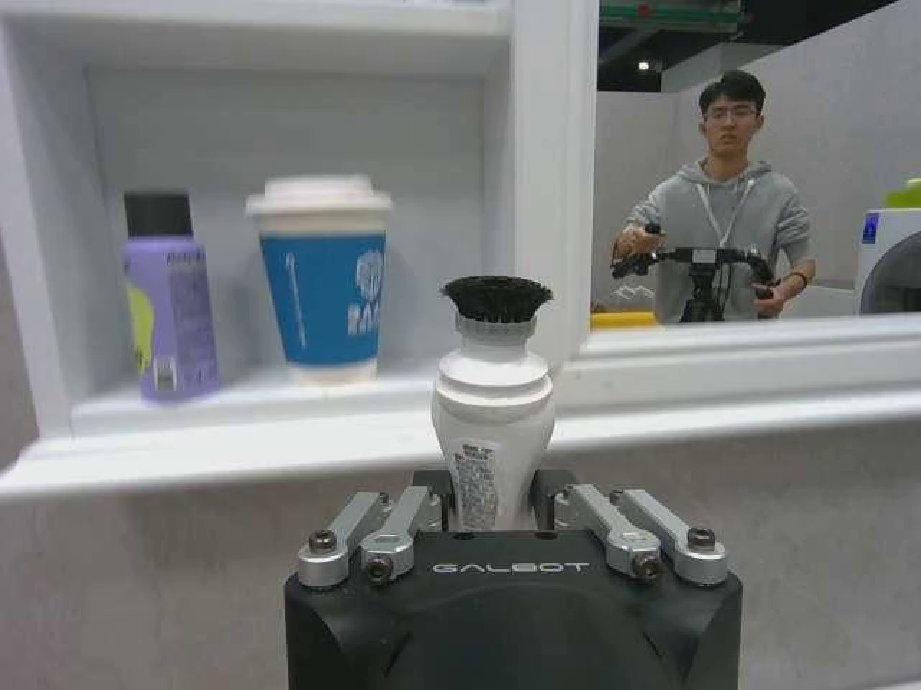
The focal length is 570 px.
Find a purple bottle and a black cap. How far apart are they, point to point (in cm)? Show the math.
Purple bottle: at (164, 259), depth ≈ 31.5 cm
Black cap: at (154, 214), depth ≈ 31.5 cm
Gap across the image ≈ 2.6 cm
Depth gap = 31.5 − 31.5 = 0.0 cm
Total distance = √(gap across the image² + depth gap²) = √(2.6² + 0.0²) = 2.6 cm
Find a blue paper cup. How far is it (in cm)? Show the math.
Location: (321, 223)
Edge pixels: (318, 178), (323, 382)
Apparent size = √((323 − 318)² + (382 − 178)²) = 204 px
Real size ≈ 12.3 cm
Distance = focal length × real size / apparent size = 570 × 12.3 / 204 = 34.4 cm
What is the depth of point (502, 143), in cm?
35.7
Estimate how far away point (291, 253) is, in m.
0.326
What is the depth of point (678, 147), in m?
3.065
